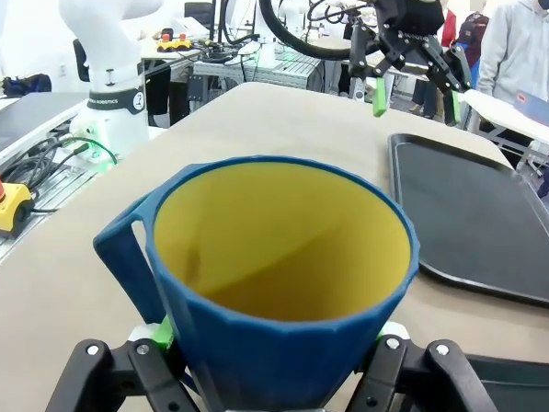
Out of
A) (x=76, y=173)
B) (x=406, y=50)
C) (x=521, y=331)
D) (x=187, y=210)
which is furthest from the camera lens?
(x=76, y=173)

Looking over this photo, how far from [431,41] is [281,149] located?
0.795 feet

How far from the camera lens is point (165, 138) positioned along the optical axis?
0.448 meters

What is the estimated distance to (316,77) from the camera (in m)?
1.934

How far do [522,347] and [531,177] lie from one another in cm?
368.5

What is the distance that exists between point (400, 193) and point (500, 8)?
1590 mm

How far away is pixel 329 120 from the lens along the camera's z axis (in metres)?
0.570

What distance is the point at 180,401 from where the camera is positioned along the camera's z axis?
2.76 inches

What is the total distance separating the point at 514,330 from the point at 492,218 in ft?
0.585

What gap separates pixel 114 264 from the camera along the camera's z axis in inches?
4.30

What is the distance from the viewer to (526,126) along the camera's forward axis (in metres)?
0.955

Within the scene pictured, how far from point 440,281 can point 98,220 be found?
32.1 centimetres

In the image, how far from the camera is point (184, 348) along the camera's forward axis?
8.8cm

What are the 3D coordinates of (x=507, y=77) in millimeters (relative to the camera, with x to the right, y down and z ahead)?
(1179, -661, 1310)

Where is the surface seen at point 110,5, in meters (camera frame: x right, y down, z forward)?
(-0.291, -0.361, 0.468)

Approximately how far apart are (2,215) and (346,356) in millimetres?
555

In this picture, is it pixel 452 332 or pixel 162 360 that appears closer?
pixel 162 360

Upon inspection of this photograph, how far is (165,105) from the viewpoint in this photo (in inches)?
98.54

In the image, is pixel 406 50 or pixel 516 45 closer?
pixel 406 50

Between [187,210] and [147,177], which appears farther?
[147,177]

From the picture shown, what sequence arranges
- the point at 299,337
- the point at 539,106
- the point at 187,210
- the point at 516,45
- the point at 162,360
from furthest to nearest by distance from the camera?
the point at 516,45 → the point at 539,106 → the point at 187,210 → the point at 162,360 → the point at 299,337

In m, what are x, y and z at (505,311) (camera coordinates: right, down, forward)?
(0.210, 0.094, 0.240)

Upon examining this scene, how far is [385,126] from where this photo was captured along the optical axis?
1.934ft
